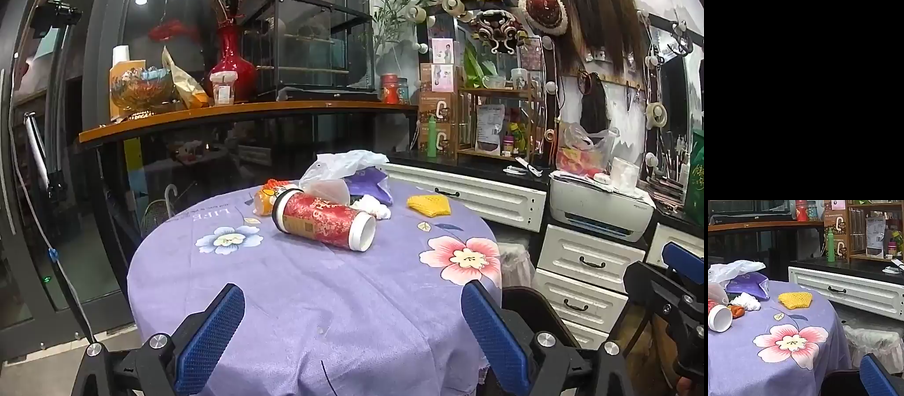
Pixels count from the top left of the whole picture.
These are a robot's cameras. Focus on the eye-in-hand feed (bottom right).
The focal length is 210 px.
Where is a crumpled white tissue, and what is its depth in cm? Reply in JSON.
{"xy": [749, 301], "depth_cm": 61.4}
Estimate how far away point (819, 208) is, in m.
1.45
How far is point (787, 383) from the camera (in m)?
0.34
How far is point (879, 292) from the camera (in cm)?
82.4
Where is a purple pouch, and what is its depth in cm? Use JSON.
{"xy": [748, 284], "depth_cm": 67.7}
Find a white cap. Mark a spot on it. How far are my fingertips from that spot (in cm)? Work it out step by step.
Where the fingertips would meet: at (777, 354), depth ≈ 12.9 cm
White cap: at (720, 319), depth ≈ 47.5 cm
Forward = object depth − fingertip depth = 47.5 − 12.9 = 34.6 cm
Right of the fingertips ≈ -12.9 cm
Down from the fingertips ≈ 1.8 cm
Distance = √(forward² + right² + down²) = √(34.6² + (-12.9)² + 1.8²) = 37.0 cm
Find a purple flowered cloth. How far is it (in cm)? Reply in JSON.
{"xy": [714, 356], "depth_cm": 38.4}
